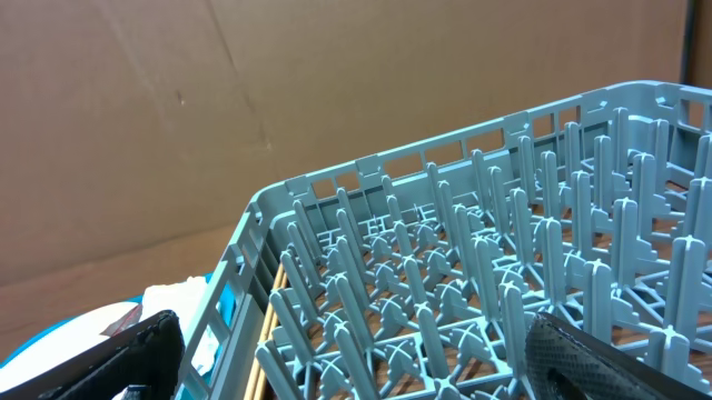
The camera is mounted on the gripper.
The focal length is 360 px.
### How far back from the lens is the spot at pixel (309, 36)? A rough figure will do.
53 centimetres

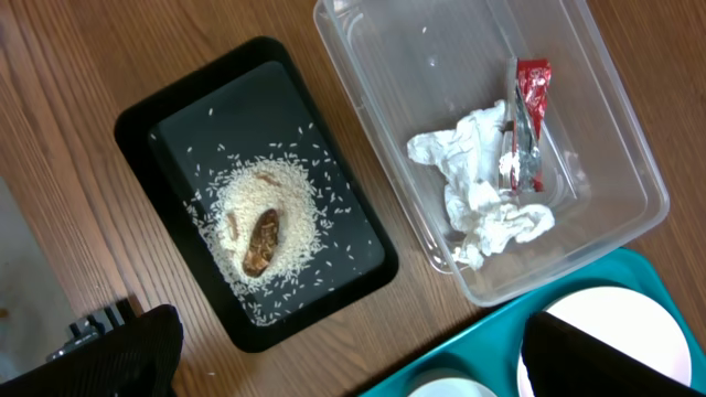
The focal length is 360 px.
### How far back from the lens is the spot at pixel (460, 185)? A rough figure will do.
35 centimetres

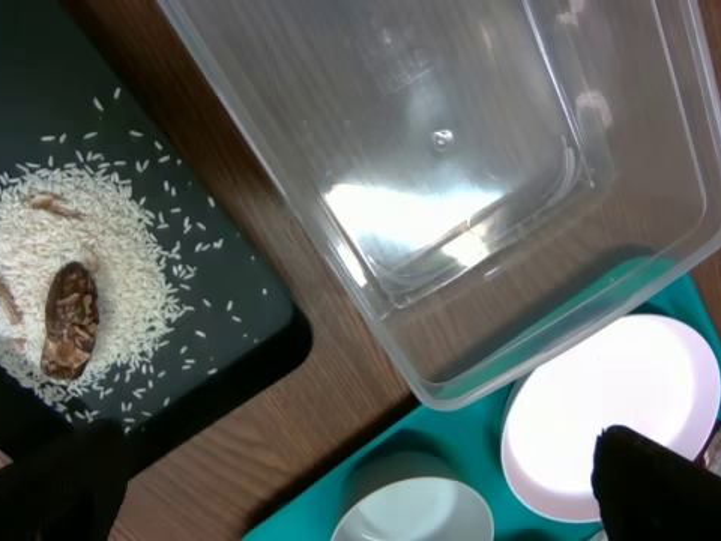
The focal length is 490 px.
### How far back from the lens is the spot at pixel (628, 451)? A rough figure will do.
8 centimetres

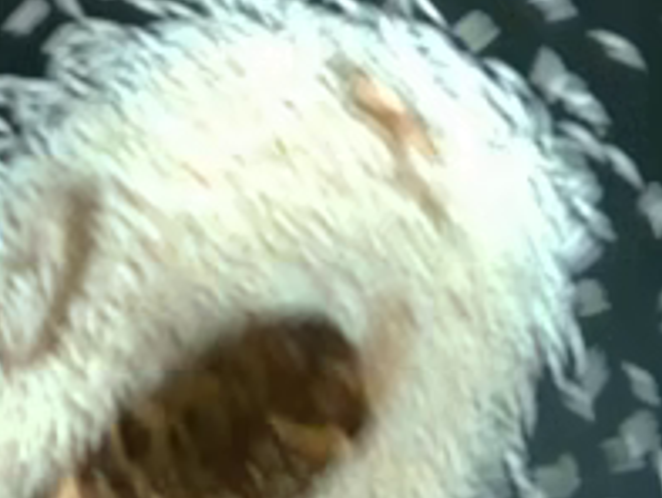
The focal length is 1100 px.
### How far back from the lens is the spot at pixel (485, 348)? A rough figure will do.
20 centimetres

